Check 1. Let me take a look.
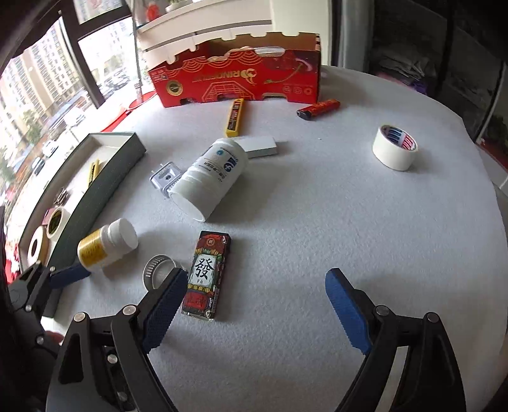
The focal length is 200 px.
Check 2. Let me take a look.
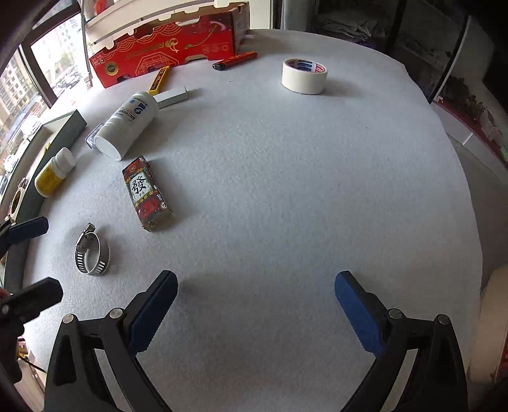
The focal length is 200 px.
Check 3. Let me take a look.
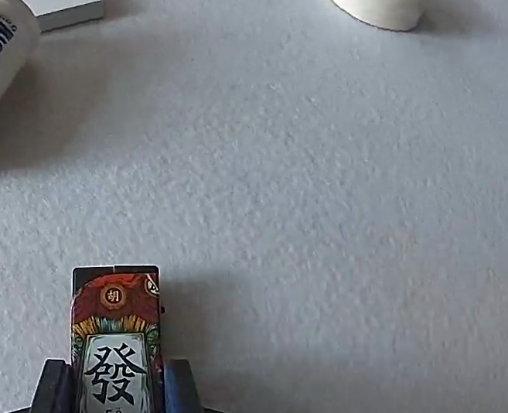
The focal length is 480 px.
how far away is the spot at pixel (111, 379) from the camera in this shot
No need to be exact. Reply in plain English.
About 0.11 m from the camera.

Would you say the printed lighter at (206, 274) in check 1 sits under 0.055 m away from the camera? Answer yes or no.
no

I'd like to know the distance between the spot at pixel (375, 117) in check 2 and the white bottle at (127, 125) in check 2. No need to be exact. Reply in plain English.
Roughly 0.26 m.

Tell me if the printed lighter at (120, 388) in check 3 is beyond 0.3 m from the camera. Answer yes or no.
no

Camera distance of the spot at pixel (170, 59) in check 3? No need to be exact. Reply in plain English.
Roughly 0.19 m.

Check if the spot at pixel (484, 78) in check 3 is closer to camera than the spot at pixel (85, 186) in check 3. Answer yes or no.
no

